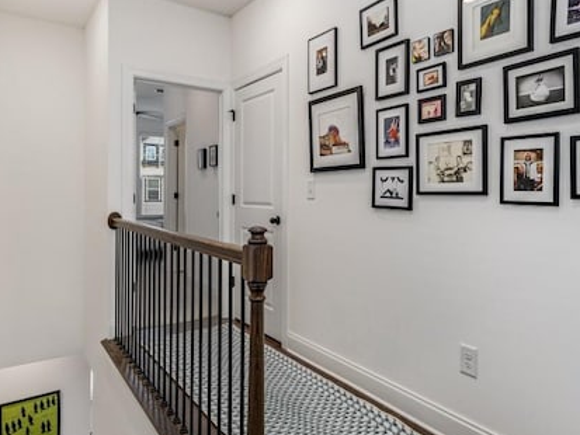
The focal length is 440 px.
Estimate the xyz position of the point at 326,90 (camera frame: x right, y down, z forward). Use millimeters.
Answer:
(232, -801, 2686)

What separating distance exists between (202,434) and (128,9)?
3.05m

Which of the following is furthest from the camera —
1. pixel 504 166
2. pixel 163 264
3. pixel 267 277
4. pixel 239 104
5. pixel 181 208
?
pixel 181 208

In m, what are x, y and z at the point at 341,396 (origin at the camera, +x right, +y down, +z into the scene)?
(0.29, 0.96, 2.40)

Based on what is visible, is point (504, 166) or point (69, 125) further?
point (69, 125)

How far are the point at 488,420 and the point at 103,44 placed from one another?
11.7ft

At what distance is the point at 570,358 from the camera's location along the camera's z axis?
1.56 m

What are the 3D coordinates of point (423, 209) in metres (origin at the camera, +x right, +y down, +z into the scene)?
(0.65, -0.04, 2.09)

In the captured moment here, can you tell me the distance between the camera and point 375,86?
2314mm

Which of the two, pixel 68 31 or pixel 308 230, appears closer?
pixel 308 230

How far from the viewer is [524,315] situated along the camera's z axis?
1694 millimetres

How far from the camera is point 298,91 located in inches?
117

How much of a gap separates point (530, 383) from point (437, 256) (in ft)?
2.05

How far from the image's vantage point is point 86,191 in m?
4.20

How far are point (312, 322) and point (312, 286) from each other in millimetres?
230

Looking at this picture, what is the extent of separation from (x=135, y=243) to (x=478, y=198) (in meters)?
2.11

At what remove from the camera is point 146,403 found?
7.91 ft

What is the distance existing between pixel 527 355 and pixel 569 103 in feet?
3.19

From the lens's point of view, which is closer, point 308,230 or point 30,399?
point 308,230

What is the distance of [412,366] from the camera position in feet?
7.12

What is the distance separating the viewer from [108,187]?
11.2 ft

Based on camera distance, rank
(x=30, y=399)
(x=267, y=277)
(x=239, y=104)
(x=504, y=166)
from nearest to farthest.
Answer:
1. (x=267, y=277)
2. (x=504, y=166)
3. (x=239, y=104)
4. (x=30, y=399)

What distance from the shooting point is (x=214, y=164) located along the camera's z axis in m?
4.24
